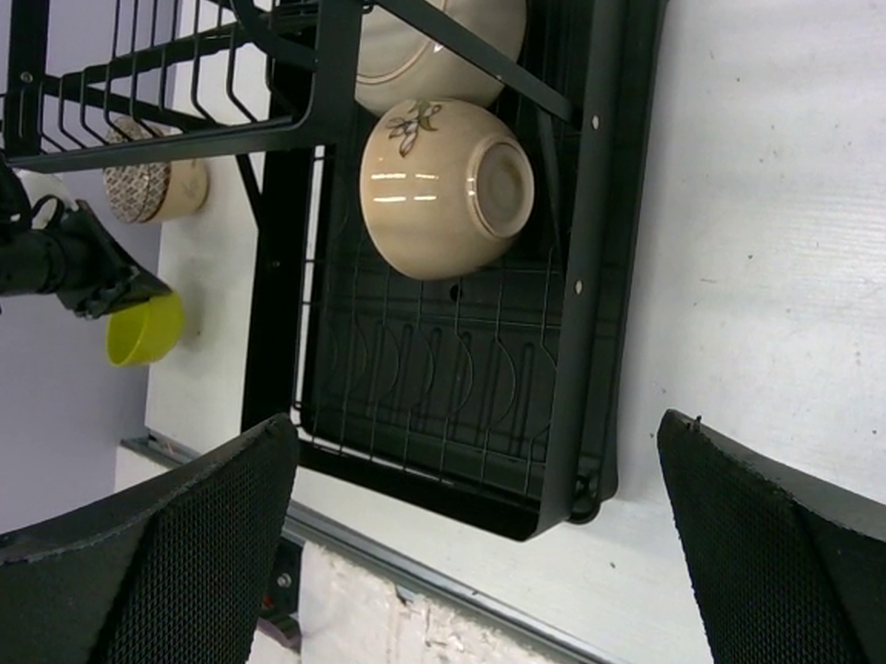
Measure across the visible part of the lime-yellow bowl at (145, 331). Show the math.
True size: about 9.7 cm
Edges: (106, 346), (183, 320)
Apparent size = sqrt((183 - 106)^2 + (346 - 320)^2) = 81 px
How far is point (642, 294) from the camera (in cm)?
42.0
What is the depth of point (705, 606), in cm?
11.9
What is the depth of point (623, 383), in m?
0.427
